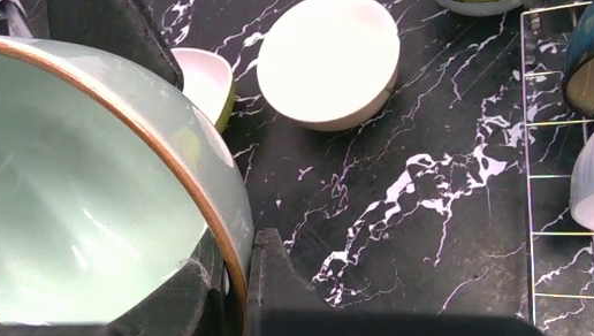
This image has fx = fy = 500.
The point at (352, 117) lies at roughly 39 cm from the camera.
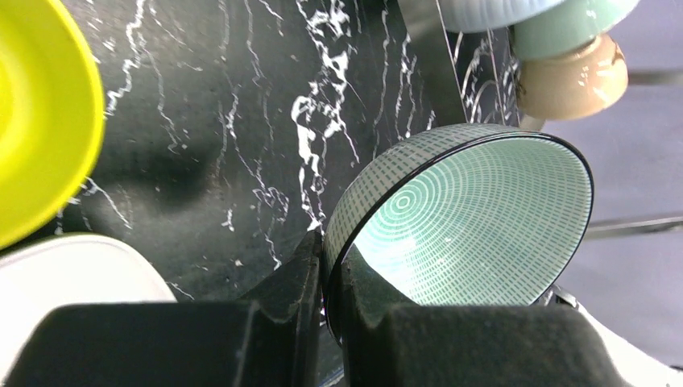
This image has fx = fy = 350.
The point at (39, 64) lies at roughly 14 cm from the camera.
